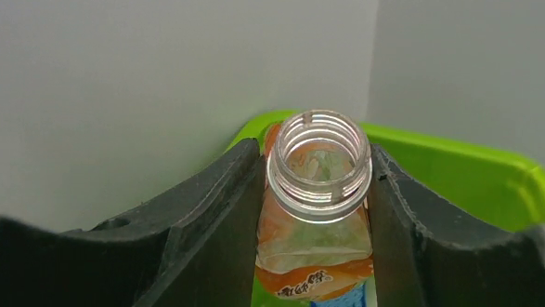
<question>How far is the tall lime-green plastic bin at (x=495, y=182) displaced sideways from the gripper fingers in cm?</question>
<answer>Roughly 16.8 cm right.</answer>
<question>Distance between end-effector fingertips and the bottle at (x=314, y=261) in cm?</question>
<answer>3.9 cm.</answer>
